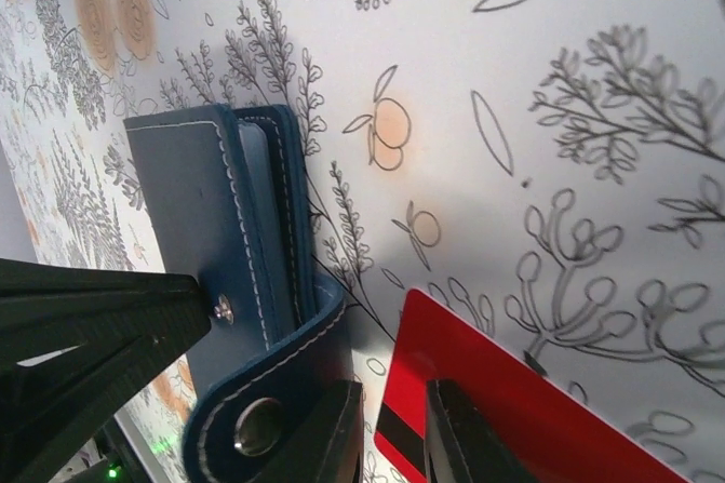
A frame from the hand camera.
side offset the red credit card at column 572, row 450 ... right: 1 in
